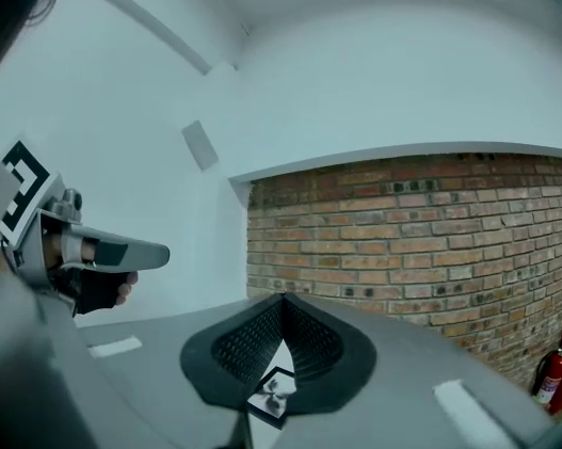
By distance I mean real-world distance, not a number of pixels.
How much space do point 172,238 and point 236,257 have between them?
31.0cm

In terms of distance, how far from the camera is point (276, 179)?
0.80 meters

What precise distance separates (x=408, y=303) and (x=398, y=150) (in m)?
0.57

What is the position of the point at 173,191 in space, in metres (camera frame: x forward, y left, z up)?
(0.641, 0.491, 0.145)

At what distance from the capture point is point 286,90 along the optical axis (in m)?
0.64

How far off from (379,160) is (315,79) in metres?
0.49

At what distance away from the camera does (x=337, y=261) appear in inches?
24.58

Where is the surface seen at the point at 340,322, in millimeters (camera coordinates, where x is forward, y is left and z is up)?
(67, -28, -47)

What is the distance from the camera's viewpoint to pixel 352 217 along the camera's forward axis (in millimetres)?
618

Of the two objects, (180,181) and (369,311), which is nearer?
(369,311)

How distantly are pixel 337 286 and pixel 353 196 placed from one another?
37.6 cm

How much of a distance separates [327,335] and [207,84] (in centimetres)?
111.4

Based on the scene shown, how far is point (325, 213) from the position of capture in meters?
0.67

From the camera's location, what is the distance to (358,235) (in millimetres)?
599

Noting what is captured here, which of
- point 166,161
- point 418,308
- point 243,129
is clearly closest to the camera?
point 418,308

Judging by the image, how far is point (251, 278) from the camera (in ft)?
2.61

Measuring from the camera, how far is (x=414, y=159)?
20.30 inches

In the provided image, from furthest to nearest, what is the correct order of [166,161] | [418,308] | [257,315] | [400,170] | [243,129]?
[243,129], [166,161], [400,170], [418,308], [257,315]

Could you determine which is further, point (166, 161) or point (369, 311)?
point (166, 161)

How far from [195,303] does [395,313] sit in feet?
2.59

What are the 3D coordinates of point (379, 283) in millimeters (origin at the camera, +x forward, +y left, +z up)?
(540, -376, -231)

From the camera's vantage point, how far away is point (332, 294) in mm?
614

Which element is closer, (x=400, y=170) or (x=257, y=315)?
(x=257, y=315)
